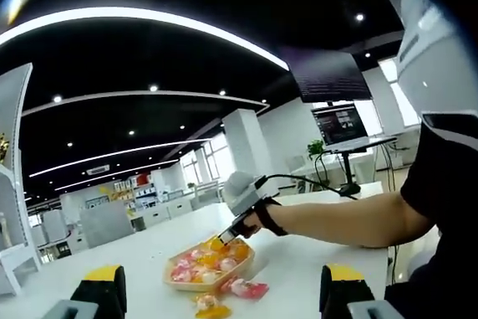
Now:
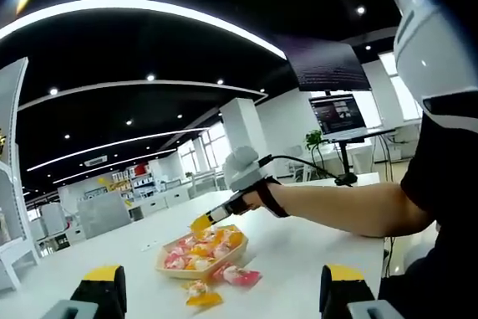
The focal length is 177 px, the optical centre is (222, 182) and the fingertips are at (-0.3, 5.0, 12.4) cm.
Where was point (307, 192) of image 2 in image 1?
[308, 211]
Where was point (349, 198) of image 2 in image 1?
[351, 213]
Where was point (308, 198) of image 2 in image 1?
[309, 217]
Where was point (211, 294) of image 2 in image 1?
[220, 306]
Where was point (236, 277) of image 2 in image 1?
[243, 290]
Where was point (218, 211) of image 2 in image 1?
[225, 234]
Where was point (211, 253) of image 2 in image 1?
[218, 266]
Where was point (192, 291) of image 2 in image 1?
[201, 304]
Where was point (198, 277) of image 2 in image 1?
[206, 290]
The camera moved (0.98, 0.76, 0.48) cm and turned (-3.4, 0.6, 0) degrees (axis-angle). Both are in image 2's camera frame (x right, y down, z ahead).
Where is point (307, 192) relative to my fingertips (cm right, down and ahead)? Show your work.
Match in image 1: (308, 211)
Lens distortion: small
Without the rotation = (308, 211) rotated by (3.4, -0.6, 0) degrees = (305, 200)
Disparity in y = 200 - 192 = 8 px, too small to triangulate
Depth by eye ≈ 27.7 cm
Right of the camera ≈ 14.5 cm
Down from the camera ≈ 1.8 cm
From the fingertips = (right, down, depth) - fingertips = (14.5, 1.8, 27.7) - (-0.3, 5.0, 12.4) = (14.8, -3.2, 15.3) cm
Is that point where the fingertips would close? no
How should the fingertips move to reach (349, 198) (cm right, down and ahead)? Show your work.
Match in image 1: (351, 213)
Lens distortion: too large to triangulate
Depth by eye ≈ 23.3 cm
Right of the camera ≈ 20.6 cm
Down from the camera ≈ 2.6 cm
From the fingertips = (right, down, depth) - fingertips = (20.6, 2.6, 23.3) - (-0.3, 5.0, 12.4) = (20.9, -2.4, 10.9) cm
Is that point where the fingertips would close? no
